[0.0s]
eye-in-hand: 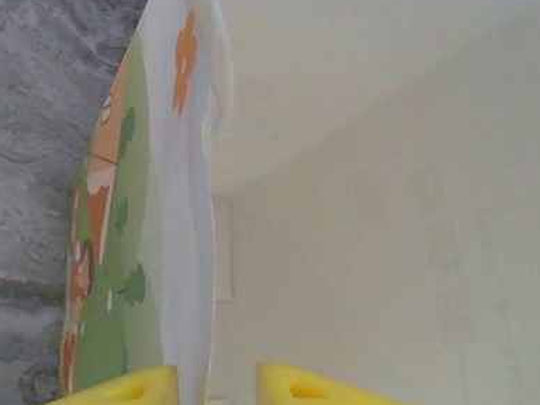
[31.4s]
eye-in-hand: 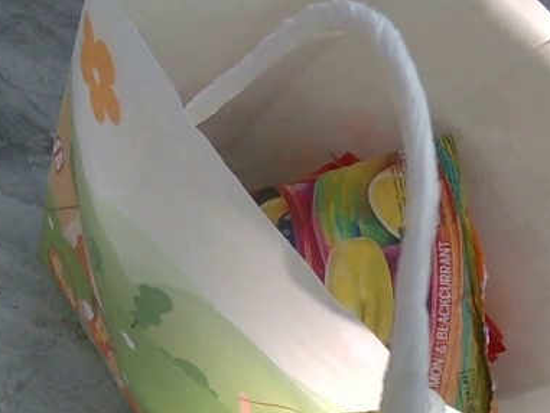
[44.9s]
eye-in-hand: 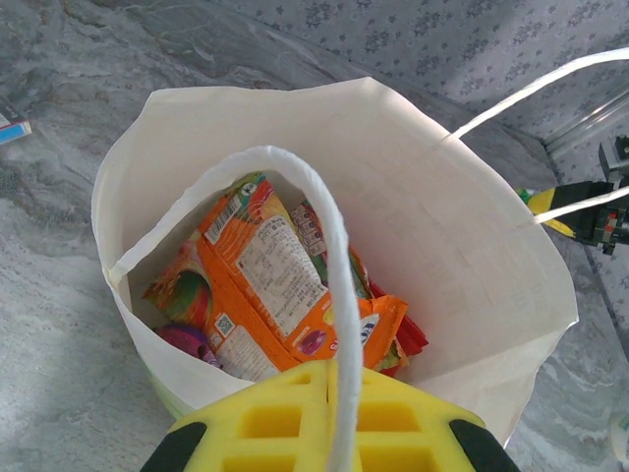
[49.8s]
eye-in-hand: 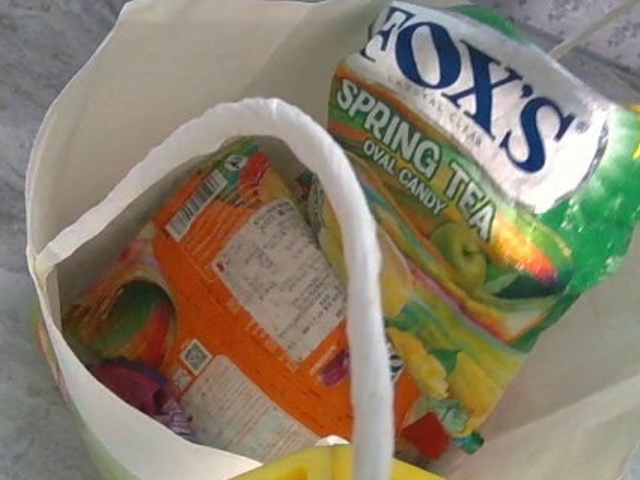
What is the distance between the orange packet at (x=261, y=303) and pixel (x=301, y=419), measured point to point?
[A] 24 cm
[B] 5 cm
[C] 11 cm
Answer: [B] 5 cm
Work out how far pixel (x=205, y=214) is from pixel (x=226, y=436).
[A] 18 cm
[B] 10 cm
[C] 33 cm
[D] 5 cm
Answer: [B] 10 cm
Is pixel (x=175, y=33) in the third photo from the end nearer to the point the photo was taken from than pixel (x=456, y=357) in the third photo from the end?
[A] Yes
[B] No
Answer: [A] Yes
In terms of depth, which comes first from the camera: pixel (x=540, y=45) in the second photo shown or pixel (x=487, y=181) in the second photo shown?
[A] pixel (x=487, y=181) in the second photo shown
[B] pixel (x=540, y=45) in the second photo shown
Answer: [B] pixel (x=540, y=45) in the second photo shown
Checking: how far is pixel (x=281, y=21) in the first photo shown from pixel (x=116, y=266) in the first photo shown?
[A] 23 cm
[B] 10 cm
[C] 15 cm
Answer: [B] 10 cm
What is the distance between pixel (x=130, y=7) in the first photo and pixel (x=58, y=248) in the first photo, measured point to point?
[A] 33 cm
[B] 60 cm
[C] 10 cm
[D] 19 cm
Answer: [D] 19 cm
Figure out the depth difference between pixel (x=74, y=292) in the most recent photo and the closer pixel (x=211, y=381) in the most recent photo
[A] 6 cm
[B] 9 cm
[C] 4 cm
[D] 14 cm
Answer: [C] 4 cm
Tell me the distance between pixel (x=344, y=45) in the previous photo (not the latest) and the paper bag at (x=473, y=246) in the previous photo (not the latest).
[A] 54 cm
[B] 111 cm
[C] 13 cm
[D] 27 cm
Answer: [A] 54 cm
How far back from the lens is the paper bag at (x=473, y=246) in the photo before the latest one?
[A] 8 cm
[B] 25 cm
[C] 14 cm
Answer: [B] 25 cm
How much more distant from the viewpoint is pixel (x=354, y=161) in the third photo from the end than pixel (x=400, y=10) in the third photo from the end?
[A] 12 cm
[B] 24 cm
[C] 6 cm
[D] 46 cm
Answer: [C] 6 cm
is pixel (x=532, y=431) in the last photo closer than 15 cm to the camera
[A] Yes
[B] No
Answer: [B] No
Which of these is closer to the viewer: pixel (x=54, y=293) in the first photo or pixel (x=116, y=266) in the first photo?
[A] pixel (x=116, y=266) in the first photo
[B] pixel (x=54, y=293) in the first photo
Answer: [A] pixel (x=116, y=266) in the first photo
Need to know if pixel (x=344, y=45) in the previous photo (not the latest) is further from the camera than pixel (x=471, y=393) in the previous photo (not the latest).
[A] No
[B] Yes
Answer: [B] Yes
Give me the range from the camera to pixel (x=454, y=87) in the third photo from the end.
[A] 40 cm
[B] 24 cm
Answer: [B] 24 cm
